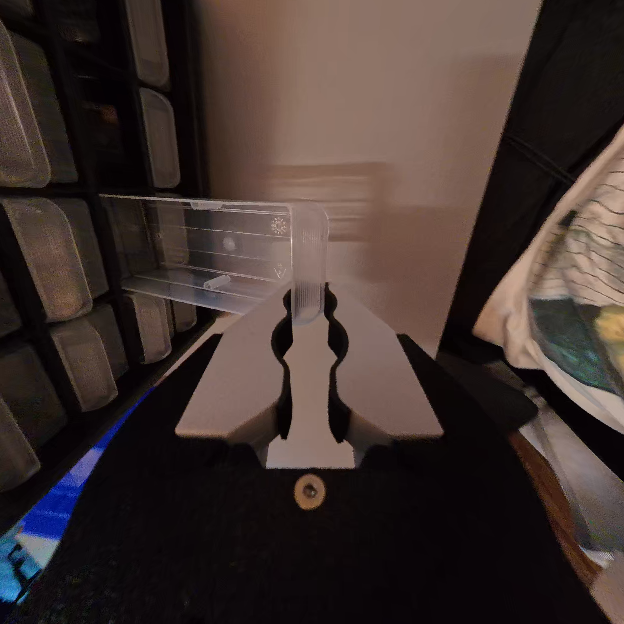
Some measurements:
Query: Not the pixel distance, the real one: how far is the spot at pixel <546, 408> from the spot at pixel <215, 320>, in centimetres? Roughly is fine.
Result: 59 cm
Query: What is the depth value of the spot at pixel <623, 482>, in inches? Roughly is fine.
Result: 14 in from the camera.
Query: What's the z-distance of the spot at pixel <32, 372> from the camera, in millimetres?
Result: About 123 mm.
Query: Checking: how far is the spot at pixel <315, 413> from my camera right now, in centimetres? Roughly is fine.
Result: Roughly 34 cm.
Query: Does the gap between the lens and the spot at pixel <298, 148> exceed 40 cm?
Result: No
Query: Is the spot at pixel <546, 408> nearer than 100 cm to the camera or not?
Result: Yes
